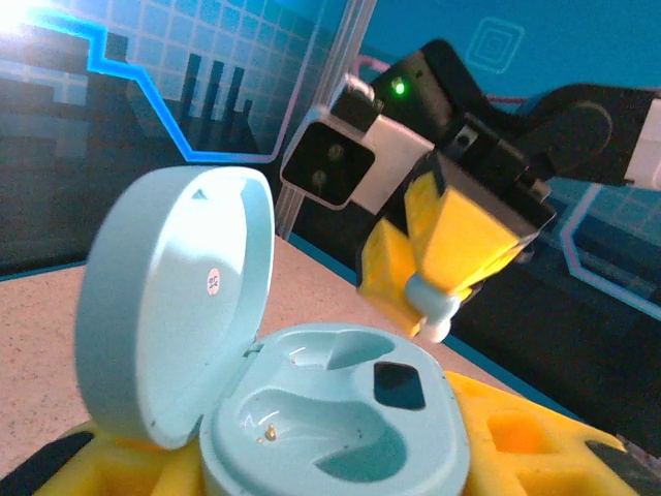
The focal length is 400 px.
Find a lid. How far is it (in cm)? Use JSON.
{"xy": [170, 300], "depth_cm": 6.0}
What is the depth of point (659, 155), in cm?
23.4
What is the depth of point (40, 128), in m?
0.439
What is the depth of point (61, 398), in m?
0.363
